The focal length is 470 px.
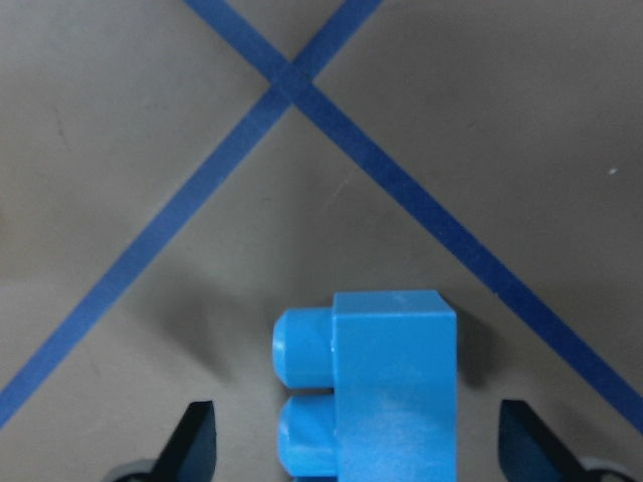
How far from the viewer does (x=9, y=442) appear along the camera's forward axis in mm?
186

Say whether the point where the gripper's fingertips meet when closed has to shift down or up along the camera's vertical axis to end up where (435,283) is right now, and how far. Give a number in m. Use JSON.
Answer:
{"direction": "up", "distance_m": 0.042}

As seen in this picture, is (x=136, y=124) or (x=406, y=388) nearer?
(x=406, y=388)

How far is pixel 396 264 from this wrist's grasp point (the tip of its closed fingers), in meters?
0.053

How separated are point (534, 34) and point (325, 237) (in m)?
0.102

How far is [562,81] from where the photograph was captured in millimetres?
164

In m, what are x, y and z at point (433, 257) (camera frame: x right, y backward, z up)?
(0.041, -0.173, -0.005)

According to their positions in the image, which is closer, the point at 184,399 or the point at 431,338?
the point at 431,338

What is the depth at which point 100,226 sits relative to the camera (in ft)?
0.573

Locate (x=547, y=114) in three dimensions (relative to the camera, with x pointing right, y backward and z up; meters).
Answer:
(0.079, -0.165, 0.045)

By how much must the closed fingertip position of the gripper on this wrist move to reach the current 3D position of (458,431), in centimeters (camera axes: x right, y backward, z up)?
(4.0, -2.0, -1.6)

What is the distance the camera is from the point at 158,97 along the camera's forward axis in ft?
0.553

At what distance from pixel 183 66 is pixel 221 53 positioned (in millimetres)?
15

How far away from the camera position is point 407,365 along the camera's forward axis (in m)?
0.145

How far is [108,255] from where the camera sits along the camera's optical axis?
0.176 meters

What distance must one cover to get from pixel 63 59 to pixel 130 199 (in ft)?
0.180

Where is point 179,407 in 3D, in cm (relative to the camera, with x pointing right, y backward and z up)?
(-5.7, -18.2, -6.4)

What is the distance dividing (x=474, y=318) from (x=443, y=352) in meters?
0.038

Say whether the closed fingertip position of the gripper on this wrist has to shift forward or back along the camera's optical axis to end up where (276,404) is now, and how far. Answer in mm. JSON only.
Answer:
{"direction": "forward", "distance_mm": 21}

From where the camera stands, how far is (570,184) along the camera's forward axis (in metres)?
0.168

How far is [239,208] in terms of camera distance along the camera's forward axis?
172 mm

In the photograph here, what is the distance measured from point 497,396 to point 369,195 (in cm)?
9.1

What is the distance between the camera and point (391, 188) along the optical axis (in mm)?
170

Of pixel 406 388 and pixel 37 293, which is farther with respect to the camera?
pixel 37 293

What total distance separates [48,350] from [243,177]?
0.337 ft
